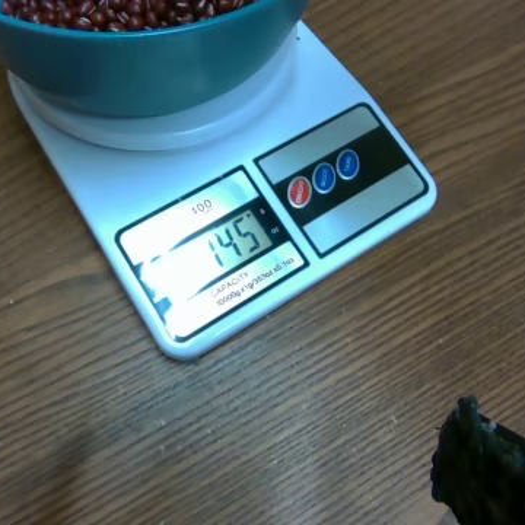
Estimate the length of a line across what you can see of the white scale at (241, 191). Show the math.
True size ≈ 14.9 cm
Edges: (89, 224), (346, 70)
Size in pixels = √((346 − 89)² + (224 − 70)²) = 300 px
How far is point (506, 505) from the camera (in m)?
0.076
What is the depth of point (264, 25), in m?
0.160
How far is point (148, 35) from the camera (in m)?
0.140
